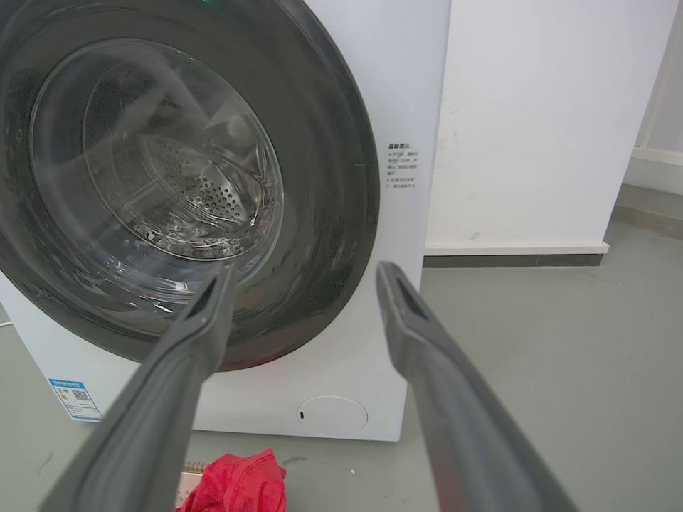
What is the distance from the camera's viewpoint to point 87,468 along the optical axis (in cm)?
5.6

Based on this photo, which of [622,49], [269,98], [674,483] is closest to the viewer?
[269,98]

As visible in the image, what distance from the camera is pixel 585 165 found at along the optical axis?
973mm

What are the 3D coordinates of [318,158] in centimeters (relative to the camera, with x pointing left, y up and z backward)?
(2.3, 9.3, -33.6)

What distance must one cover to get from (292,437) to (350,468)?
0.380 ft

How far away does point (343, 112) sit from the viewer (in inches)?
12.00

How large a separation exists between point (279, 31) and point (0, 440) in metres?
0.912

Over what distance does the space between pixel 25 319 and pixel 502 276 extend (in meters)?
1.126

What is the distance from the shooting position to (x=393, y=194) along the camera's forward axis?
1.277ft

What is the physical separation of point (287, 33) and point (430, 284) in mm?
883

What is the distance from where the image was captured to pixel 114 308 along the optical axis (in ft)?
1.470

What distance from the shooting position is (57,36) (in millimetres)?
300

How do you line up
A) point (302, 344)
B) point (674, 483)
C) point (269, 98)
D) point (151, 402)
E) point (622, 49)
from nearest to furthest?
1. point (151, 402)
2. point (269, 98)
3. point (302, 344)
4. point (674, 483)
5. point (622, 49)

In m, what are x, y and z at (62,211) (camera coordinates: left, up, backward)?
(0.356, 0.057, -0.407)

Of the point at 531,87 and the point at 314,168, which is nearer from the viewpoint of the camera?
the point at 314,168

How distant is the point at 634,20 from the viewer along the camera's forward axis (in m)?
0.807

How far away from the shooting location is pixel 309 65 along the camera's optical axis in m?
0.289

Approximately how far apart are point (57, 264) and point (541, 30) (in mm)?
1045

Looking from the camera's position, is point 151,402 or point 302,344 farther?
point 302,344

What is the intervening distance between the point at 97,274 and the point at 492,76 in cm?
92.6

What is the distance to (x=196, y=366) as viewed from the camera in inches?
3.27

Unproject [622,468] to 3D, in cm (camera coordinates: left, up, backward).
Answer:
(-44.6, -33.9, -59.6)
